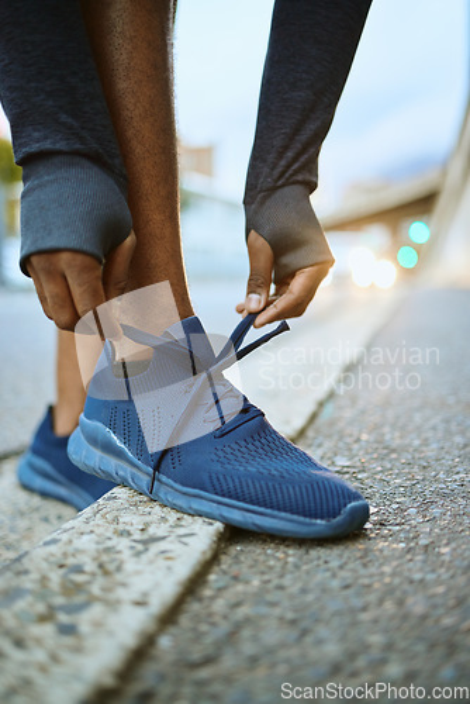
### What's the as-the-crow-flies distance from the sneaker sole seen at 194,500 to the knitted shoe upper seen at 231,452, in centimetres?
5.3

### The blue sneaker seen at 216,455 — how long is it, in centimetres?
27.3

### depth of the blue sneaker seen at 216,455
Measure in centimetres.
73.7

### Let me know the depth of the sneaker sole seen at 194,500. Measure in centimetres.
72.0

